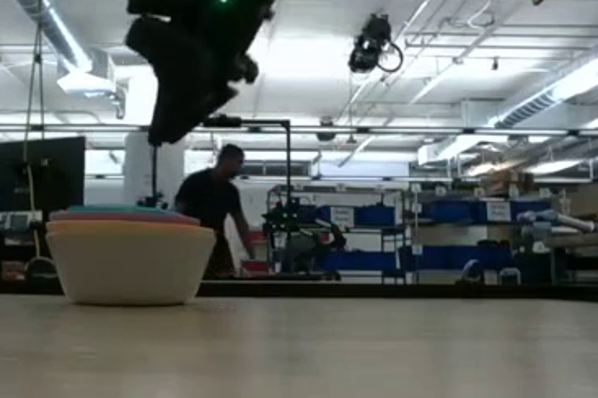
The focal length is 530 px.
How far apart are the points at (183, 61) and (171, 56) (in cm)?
0.9
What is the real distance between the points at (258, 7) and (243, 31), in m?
0.024
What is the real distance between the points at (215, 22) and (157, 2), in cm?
5.1
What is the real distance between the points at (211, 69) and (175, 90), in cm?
5.7
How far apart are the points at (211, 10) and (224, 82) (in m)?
0.086
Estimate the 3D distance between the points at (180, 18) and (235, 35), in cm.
4.7
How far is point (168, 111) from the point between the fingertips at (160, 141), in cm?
4.6
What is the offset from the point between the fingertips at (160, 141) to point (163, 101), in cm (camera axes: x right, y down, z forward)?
0.8, -2.7, -4.0
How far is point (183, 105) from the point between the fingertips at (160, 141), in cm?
6.0
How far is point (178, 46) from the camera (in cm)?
36.8
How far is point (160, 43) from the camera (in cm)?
37.1
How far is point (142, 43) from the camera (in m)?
0.375
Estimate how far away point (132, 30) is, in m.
0.375
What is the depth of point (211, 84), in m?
0.486
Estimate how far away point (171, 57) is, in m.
0.371
